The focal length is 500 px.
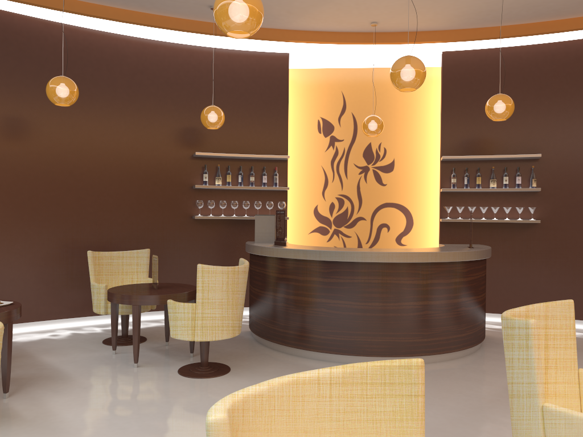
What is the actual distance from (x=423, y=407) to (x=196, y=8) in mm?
5988

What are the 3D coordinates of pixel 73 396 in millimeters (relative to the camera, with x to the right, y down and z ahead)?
(-1700, 1390, 3932)

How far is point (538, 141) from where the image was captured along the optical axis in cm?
684

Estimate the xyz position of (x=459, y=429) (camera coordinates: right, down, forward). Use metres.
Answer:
(1.13, 1.43, 3.41)

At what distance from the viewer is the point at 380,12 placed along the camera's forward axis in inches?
250

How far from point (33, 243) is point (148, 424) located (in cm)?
362

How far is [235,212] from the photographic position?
725cm

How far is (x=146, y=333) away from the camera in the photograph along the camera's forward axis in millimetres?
6062

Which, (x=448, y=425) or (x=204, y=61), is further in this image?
(x=204, y=61)

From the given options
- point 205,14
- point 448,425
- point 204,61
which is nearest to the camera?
point 448,425

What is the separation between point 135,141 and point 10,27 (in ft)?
6.27

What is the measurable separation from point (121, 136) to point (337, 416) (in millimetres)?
5982

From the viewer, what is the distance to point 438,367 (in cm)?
482

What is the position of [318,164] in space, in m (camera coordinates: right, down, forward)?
(0.43, -0.86, 8.11)

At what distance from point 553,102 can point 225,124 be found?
4480mm

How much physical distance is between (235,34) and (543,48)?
17.7 ft

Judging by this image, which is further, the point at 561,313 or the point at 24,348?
the point at 24,348

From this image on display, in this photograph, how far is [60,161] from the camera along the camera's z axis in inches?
248

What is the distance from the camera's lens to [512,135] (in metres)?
6.95

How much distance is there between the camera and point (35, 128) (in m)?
6.13

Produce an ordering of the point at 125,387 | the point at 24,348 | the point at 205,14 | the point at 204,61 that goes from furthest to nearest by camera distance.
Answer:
the point at 204,61, the point at 205,14, the point at 24,348, the point at 125,387

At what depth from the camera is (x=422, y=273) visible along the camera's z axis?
16.0ft

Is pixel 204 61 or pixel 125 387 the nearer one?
pixel 125 387
